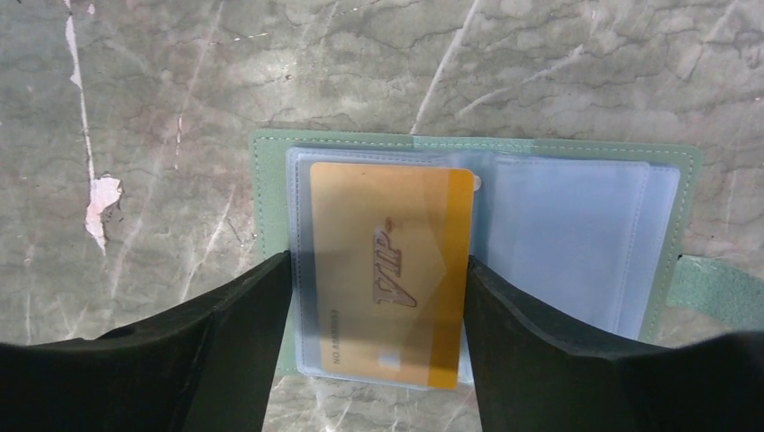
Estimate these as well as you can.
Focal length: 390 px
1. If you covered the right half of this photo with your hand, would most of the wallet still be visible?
no
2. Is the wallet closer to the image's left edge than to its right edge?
no
